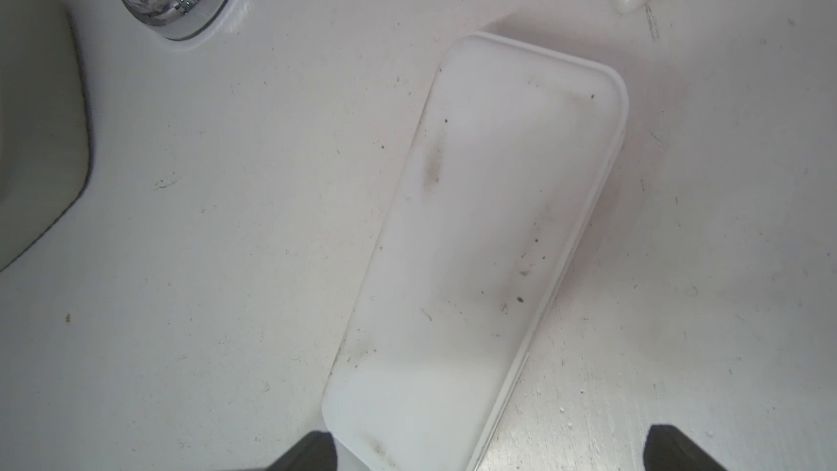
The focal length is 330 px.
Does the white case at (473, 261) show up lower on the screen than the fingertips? no
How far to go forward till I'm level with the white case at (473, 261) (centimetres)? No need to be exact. 7 cm
